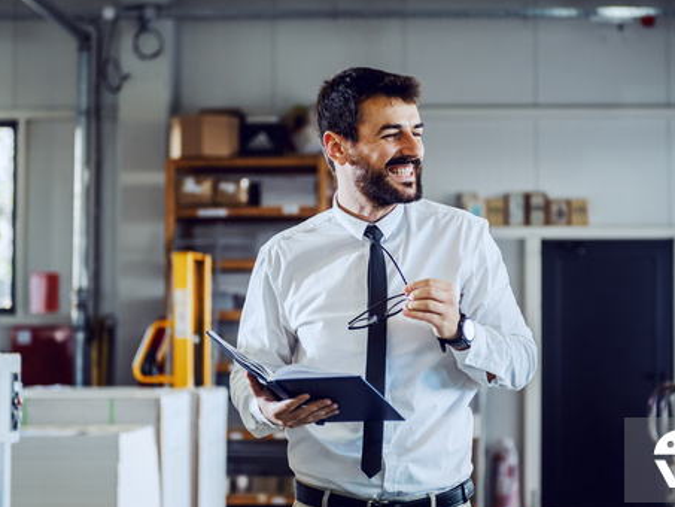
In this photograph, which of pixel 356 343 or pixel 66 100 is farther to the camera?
pixel 66 100

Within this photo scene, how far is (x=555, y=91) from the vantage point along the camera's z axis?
8.65 meters

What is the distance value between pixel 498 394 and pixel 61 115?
398 cm

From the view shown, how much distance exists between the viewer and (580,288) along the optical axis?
850cm

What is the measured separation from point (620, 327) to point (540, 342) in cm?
63

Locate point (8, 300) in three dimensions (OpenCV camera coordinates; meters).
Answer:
(-2.53, 0.36, 8.80)

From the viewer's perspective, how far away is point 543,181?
8.59m

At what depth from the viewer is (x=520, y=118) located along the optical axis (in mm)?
8645

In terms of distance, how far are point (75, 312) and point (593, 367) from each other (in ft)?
12.9

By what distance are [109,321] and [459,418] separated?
701cm

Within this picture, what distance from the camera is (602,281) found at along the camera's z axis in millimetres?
8490

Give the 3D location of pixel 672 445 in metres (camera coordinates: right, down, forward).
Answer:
(1.82, 1.04, 6.06)

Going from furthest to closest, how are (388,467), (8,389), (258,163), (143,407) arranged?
(258,163)
(143,407)
(8,389)
(388,467)

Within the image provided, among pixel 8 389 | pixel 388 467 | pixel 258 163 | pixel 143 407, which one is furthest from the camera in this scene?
pixel 258 163

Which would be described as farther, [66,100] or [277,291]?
[66,100]

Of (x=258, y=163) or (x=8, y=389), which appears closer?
(x=8, y=389)

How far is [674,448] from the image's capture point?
6.03 metres

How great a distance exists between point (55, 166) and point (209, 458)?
11.1ft

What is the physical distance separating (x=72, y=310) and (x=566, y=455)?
12.8 feet

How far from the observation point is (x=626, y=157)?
337 inches

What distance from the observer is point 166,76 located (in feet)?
28.3

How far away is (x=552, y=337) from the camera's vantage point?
8.48 metres

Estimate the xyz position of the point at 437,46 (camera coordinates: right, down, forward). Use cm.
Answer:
(78, -160, 872)
